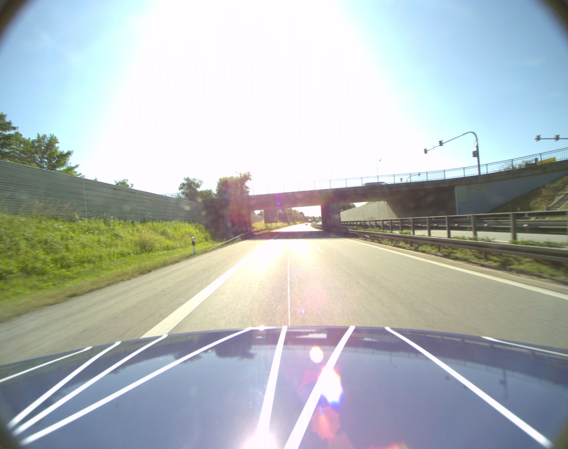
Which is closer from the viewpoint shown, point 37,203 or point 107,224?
point 37,203

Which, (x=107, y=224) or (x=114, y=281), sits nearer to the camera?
(x=114, y=281)

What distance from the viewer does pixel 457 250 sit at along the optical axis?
23.4 feet

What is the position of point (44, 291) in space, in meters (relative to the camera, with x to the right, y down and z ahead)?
(-7.47, 2.00, 6.21)

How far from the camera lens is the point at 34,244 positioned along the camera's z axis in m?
7.83

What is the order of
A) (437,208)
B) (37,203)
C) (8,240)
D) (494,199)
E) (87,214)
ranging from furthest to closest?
(437,208) → (494,199) → (87,214) → (37,203) → (8,240)

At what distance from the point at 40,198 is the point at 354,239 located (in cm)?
2071

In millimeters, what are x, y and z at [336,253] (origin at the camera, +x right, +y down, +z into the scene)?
(2728, 1454, 10639)

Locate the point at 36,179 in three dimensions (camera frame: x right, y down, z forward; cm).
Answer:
(-1213, -230, 975)

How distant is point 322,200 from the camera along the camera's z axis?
33246 mm

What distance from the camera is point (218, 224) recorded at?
1269 inches

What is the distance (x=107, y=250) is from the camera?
33.7ft

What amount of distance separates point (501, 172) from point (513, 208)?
5.12 meters

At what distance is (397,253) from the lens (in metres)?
10.3

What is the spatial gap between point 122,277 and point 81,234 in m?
6.29

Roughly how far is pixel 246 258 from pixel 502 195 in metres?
32.0

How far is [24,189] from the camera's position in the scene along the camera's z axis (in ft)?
30.4

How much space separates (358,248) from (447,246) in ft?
16.6

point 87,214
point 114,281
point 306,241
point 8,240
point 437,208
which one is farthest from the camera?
point 437,208

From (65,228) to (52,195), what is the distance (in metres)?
2.14

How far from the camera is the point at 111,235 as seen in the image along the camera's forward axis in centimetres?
1174

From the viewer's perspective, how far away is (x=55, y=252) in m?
8.06

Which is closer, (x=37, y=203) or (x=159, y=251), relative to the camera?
(x=37, y=203)
